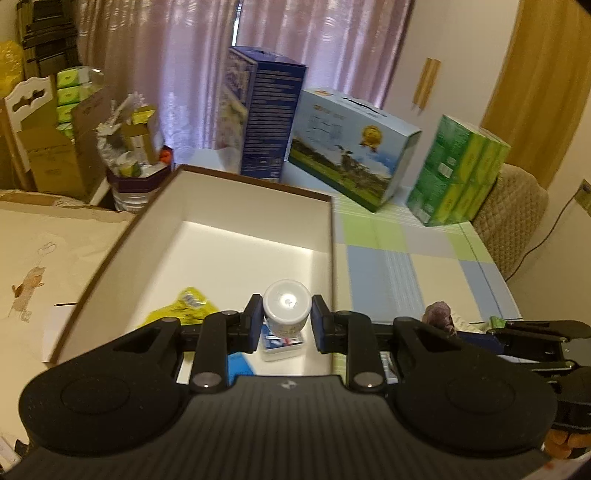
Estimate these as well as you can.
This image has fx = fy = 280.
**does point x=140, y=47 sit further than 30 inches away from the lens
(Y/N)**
Y

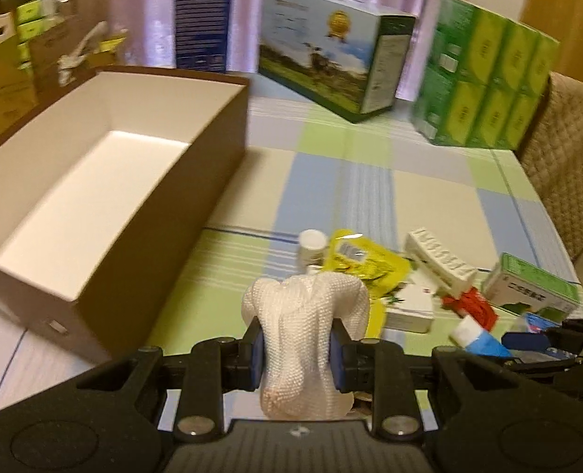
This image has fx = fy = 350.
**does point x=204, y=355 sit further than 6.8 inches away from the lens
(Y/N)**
N

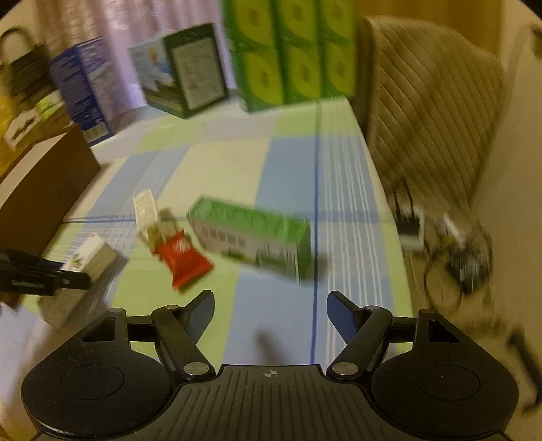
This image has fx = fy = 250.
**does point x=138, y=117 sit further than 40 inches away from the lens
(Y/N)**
N

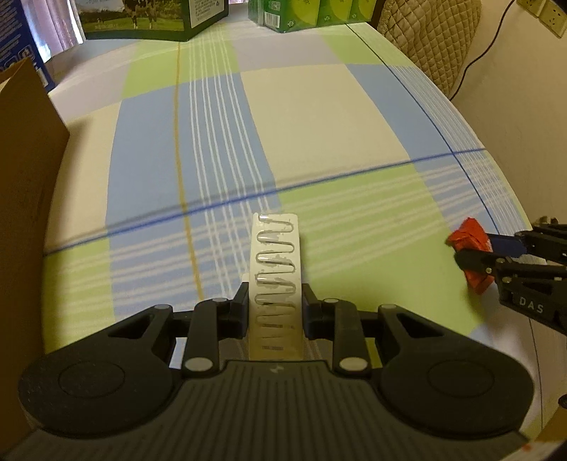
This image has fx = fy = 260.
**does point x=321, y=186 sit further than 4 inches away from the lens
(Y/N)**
Y

